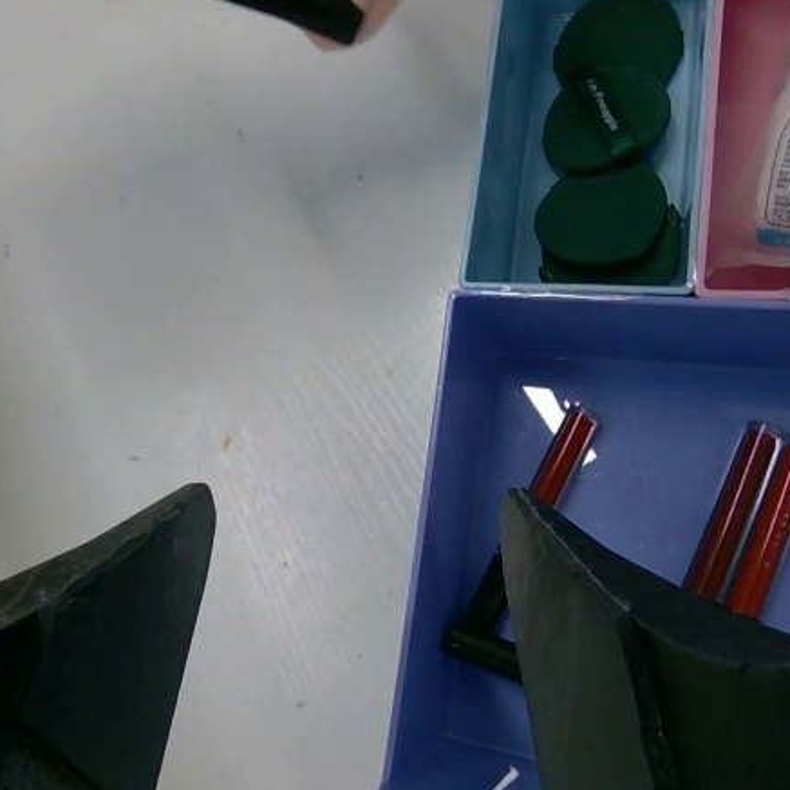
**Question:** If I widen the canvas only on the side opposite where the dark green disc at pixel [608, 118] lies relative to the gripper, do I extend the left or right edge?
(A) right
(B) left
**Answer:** B

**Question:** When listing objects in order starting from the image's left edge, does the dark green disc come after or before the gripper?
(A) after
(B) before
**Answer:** A

